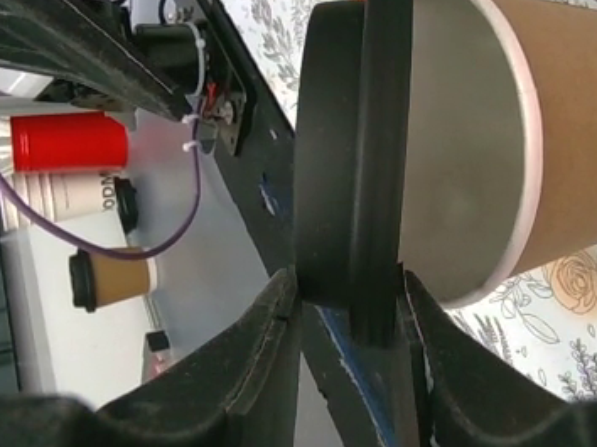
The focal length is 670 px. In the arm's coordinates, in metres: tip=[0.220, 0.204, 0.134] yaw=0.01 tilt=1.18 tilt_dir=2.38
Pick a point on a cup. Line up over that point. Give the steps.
Cup: pixel (569, 123)
Spot straight below the gripper: (446, 266)
Error right in the picture ≈ 0.022 m
Error up in the picture ≈ 0.036 m
Picture right, in the arm's axes = (cos(yaw), sin(yaw)) = (cos(0.01), sin(0.01)) = (1.000, 0.010)
Picture up, in the arm's axes = (-sin(yaw), cos(yaw)) = (-0.010, 1.000)
Move = error right · picture right + error up · picture up = 0.022 · (1.000, 0.010) + 0.036 · (-0.010, 1.000) = (0.022, 0.036) m
Goal = tip + move = (0.220, 0.204) + (0.022, 0.036) = (0.242, 0.240) m
Length of the move = √(0.022² + 0.036²) = 0.042 m
Already lined up (within 0.02 m)? 0.042 ≥ 0.02, so no
